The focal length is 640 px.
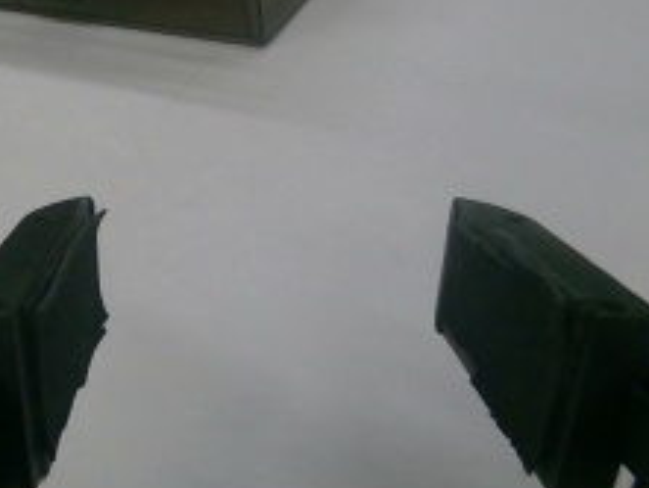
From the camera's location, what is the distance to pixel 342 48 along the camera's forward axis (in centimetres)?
27.7

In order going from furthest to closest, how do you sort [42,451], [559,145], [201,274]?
[559,145] > [201,274] > [42,451]

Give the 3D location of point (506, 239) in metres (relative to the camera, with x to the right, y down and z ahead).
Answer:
(0.024, -0.001, 0.092)

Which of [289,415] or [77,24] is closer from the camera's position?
[289,415]

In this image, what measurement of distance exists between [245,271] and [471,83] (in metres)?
0.120

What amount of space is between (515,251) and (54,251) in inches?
2.38

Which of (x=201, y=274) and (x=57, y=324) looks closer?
(x=57, y=324)

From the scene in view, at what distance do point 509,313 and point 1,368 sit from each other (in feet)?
0.207

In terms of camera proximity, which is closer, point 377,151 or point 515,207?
point 515,207

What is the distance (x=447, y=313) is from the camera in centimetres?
10.3

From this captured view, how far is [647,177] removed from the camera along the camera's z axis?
0.691ft

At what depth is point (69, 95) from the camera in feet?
0.878

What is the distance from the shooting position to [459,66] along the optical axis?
0.261 m

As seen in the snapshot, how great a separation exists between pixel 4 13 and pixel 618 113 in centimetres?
30.4

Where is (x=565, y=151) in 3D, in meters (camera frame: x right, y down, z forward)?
(0.077, -0.030, 0.222)

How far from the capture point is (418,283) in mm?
187

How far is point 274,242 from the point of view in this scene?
0.200 meters

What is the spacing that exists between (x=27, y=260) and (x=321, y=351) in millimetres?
105

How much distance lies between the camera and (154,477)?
0.149 meters

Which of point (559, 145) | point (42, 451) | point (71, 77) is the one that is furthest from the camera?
point (71, 77)

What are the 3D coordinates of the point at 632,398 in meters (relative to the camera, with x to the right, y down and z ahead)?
(0.034, 0.017, 0.078)

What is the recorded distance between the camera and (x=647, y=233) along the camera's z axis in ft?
0.639

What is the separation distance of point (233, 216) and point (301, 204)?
2.2 cm
